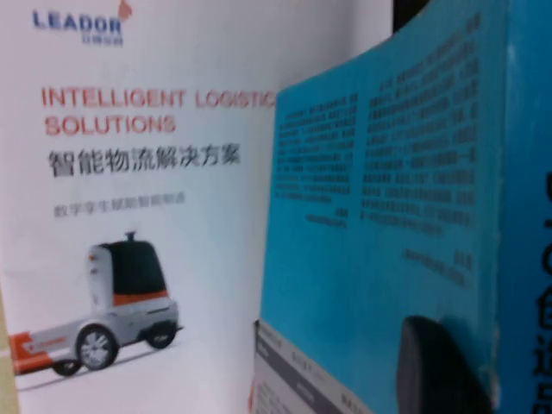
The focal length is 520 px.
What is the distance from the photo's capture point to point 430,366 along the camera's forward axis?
0.091 meters

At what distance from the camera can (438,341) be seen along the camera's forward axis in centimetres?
10.0

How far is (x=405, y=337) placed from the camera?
10.9 centimetres

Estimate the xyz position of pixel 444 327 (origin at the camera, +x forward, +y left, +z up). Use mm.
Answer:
(108, -36, -23)

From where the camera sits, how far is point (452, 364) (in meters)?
0.091

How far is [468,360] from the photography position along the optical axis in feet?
0.323

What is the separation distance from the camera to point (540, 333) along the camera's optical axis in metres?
0.085

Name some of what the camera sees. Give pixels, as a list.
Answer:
- brochure (156, 216)

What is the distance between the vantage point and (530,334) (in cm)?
8.5

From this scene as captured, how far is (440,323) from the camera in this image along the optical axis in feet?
0.361
